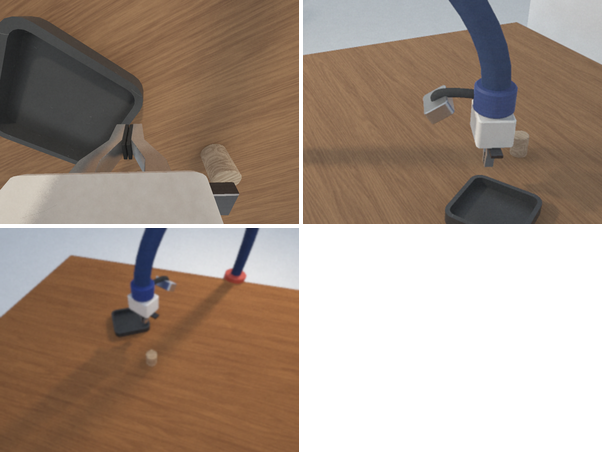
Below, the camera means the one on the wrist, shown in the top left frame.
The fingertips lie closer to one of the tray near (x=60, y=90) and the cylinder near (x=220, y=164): the tray.
